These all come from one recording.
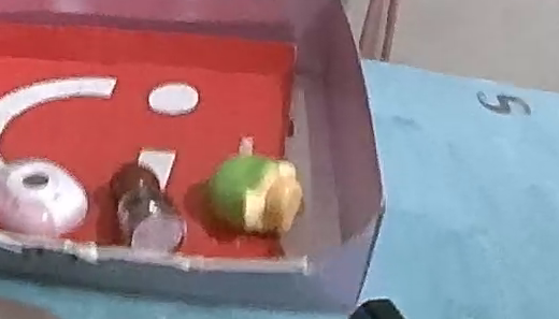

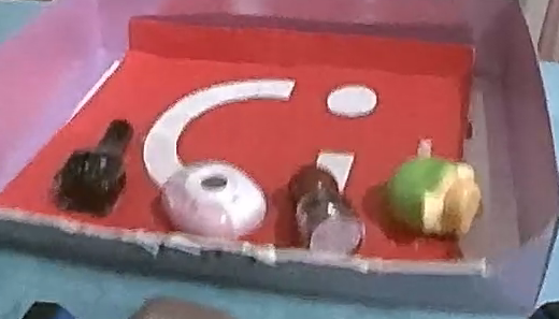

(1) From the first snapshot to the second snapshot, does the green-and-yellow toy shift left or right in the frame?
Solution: right
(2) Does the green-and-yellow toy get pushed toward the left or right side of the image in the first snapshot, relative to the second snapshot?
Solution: left
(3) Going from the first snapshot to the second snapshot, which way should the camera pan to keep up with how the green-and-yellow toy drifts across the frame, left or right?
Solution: right
